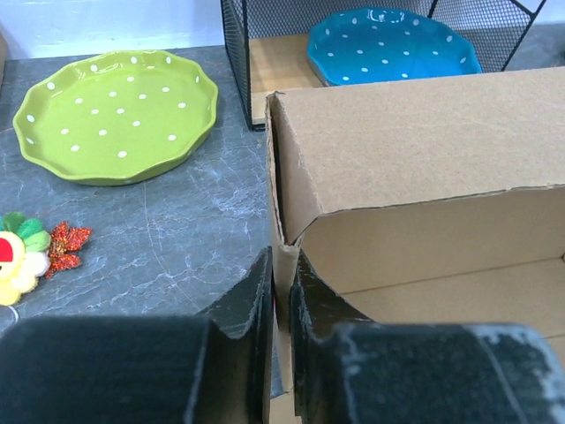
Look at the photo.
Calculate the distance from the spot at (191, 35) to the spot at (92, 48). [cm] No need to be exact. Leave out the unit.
13
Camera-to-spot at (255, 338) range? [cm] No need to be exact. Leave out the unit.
8
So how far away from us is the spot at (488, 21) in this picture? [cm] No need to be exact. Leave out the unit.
53
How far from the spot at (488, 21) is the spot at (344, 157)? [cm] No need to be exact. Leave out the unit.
58
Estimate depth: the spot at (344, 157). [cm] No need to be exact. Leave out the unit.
11
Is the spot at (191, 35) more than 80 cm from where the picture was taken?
No
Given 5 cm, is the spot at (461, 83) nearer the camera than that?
No
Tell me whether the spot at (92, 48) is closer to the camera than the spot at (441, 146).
No
